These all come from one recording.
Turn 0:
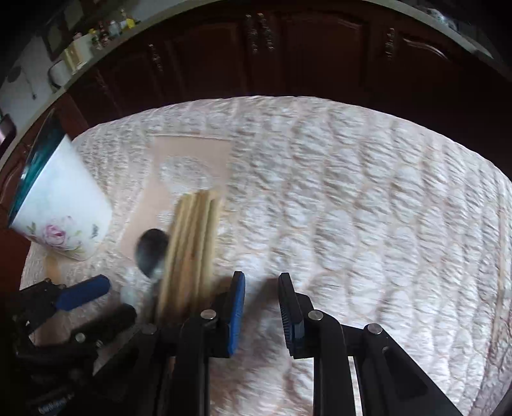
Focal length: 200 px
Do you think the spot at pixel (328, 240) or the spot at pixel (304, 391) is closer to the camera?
the spot at pixel (304, 391)
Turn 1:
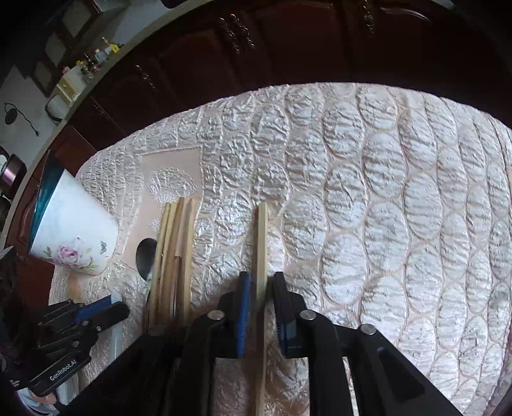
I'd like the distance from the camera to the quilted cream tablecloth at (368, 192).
11.5 cm
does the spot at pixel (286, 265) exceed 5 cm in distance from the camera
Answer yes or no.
yes
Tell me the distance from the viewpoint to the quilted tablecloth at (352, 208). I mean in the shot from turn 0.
13.3 cm
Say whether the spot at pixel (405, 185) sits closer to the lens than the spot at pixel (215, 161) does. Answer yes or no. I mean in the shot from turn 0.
yes
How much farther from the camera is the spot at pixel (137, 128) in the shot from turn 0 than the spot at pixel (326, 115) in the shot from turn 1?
6.0 cm
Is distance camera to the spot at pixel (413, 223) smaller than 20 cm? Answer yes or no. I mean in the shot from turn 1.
yes
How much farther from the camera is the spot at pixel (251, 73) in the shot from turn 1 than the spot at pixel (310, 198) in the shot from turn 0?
40.6 cm
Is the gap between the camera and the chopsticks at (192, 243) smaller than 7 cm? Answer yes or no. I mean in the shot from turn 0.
no
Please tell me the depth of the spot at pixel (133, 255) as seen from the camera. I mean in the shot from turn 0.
15.0 cm
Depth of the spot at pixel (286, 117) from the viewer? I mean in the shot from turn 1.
13.2 cm
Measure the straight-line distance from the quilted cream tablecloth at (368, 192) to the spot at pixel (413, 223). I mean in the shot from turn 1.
3.8 cm
